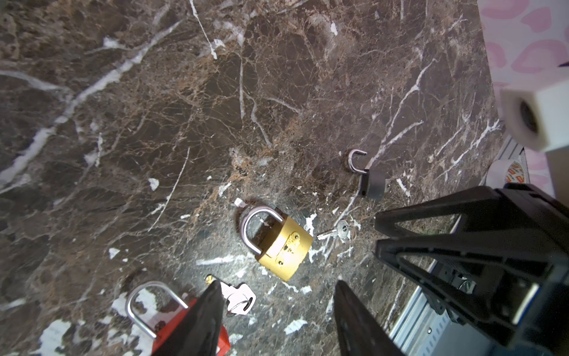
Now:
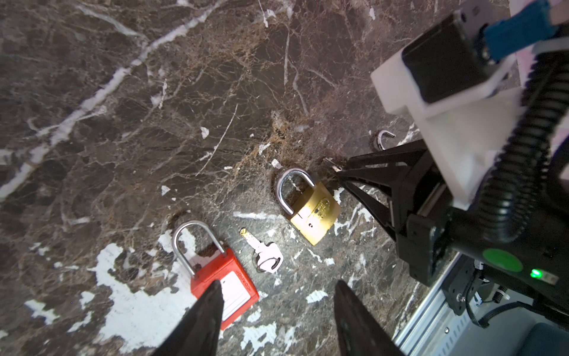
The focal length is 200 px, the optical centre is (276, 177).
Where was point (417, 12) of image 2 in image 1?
[382, 22]
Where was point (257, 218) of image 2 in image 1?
[224, 262]
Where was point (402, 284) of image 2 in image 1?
[383, 296]
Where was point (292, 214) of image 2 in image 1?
[260, 254]
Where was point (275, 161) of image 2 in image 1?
[238, 200]
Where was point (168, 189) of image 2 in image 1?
[117, 250]
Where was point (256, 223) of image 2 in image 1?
[223, 267]
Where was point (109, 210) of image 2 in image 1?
[48, 286]
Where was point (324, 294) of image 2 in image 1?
[304, 322]
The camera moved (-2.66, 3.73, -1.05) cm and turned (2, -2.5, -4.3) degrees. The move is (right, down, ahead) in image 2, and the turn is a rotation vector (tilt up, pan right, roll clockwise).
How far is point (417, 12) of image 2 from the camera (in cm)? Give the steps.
In image 1: (382, 22)
Lens distortion: small, but non-square pixels can throw off triangulation
Estimated depth: about 24.4 cm
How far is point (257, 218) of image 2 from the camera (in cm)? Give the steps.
In image 1: (224, 262)
Lens distortion: small, but non-square pixels can throw off triangulation
Estimated depth: about 18.7 cm
